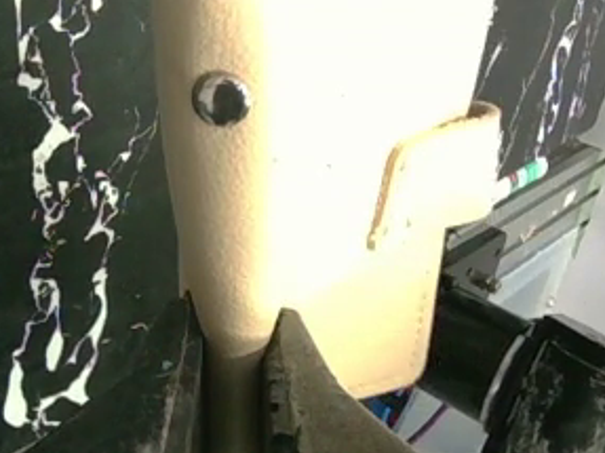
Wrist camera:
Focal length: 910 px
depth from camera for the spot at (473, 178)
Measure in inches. That's 6.9 in.
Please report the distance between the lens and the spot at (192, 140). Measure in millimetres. I'd estimate 111 mm.
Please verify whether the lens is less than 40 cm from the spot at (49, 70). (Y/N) Y
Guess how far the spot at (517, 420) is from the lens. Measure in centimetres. That's 46.4 cm.
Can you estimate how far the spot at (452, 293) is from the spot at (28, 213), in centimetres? That's roughly 30.8 cm.
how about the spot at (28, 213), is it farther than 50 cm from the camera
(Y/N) N
